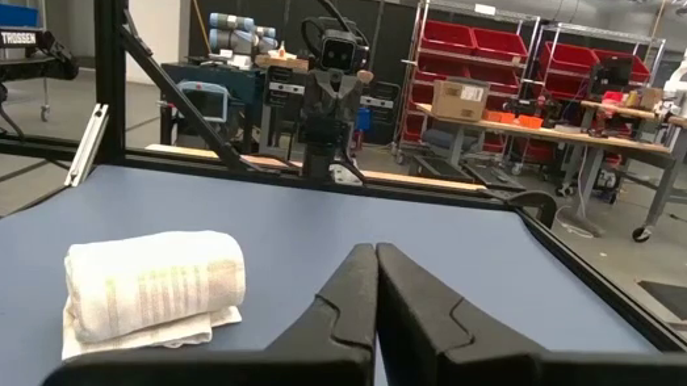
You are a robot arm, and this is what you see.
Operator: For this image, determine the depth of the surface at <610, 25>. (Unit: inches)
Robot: 189.6 inches
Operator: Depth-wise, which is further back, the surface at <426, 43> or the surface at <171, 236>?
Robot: The surface at <426, 43>
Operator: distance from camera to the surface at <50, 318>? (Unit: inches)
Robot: 13.6 inches
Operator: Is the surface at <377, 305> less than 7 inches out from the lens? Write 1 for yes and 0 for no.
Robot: 1
